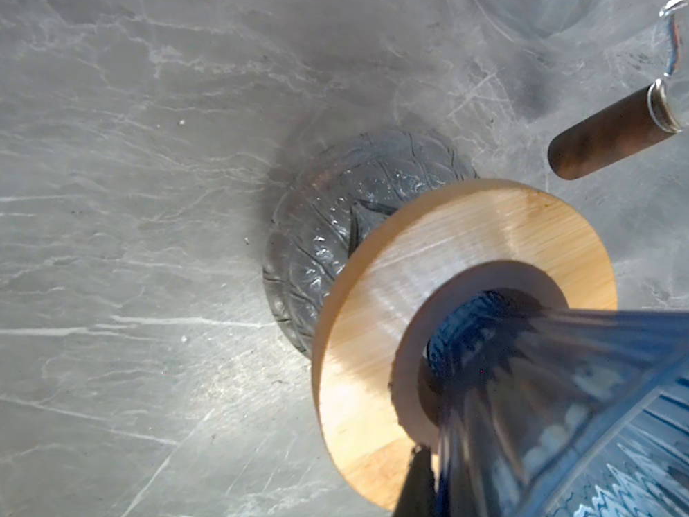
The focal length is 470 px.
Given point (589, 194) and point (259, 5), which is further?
point (589, 194)

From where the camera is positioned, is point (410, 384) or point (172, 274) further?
point (172, 274)

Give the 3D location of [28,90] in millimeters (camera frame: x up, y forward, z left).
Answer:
(57, 189, 108)

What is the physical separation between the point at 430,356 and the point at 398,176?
107 millimetres

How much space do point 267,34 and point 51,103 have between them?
7.9cm

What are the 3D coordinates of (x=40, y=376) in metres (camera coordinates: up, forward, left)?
(-0.043, 0.225, 0.117)

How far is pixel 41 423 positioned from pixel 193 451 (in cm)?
6.1

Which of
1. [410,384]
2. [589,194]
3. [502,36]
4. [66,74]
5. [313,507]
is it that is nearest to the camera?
[410,384]

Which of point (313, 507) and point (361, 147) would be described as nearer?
point (361, 147)

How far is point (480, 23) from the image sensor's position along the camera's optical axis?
0.680 feet

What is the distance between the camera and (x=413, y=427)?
0.450 feet

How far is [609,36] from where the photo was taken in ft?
0.73

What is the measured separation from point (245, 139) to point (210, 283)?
0.201ft

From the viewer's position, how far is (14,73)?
7.33 inches

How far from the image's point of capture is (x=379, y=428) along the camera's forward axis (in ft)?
0.44

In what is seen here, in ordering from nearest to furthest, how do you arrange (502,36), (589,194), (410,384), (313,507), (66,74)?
(410,384), (66,74), (502,36), (589,194), (313,507)

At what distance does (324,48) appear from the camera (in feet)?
0.66

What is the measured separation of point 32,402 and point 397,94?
0.631 ft

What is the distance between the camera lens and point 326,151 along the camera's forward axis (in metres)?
0.21

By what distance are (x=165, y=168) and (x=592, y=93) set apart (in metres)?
0.21

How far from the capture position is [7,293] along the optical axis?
211mm

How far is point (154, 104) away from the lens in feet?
0.65

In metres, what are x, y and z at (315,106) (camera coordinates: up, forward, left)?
(0.063, 0.207, 0.011)
